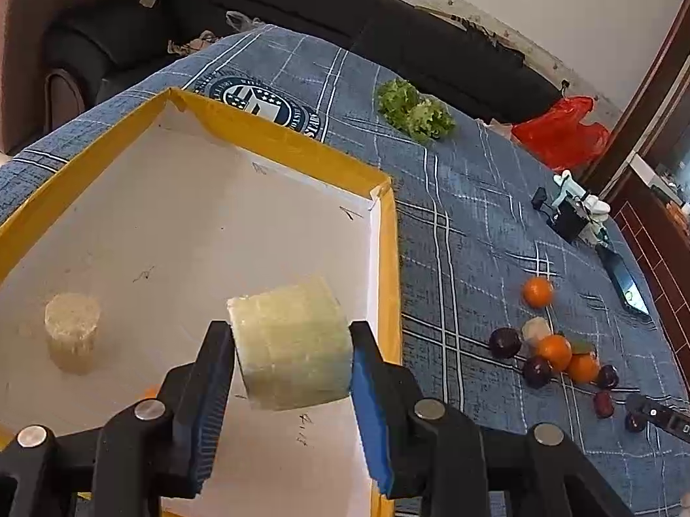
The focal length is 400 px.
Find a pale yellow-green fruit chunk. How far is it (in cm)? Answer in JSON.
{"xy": [292, 353], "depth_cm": 10.5}
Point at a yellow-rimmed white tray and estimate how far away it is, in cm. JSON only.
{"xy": [384, 259], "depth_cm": 29.6}
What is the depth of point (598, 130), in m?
1.065
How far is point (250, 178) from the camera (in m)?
0.351
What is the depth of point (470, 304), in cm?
33.8
